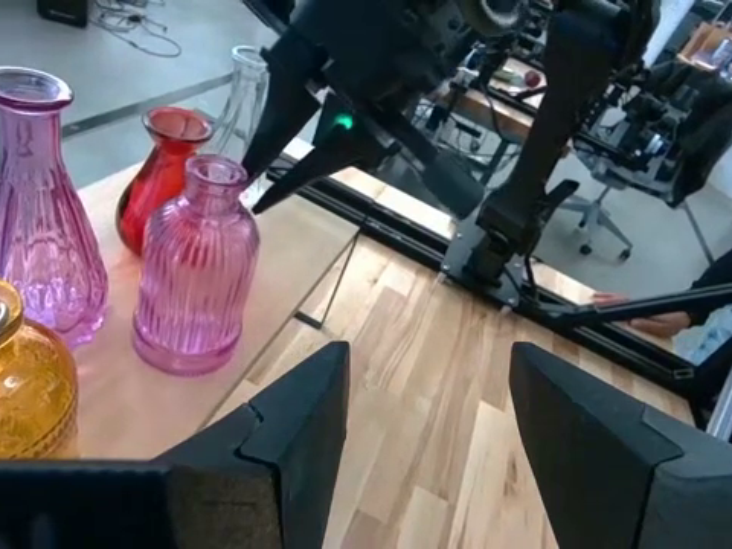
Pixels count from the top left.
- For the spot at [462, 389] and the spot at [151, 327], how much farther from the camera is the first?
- About 29.5 cm further away.
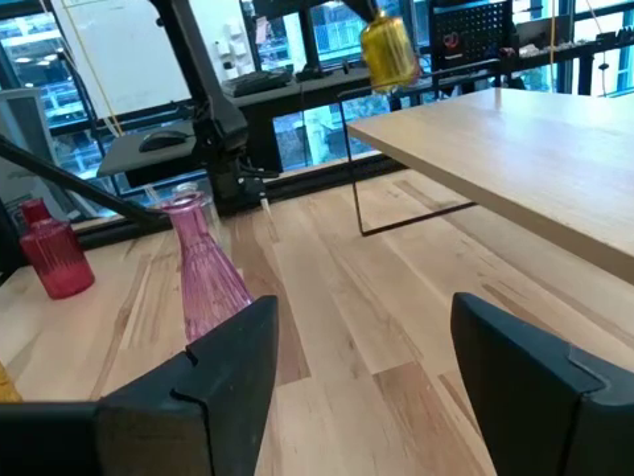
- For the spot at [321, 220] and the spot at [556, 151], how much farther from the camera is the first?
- About 37.1 cm further away.
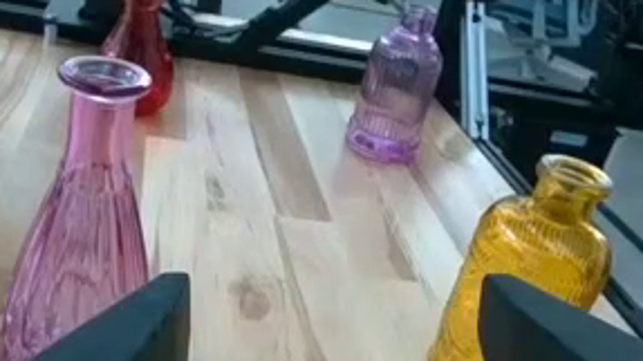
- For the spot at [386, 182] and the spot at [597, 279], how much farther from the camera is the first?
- About 25.5 cm further away.
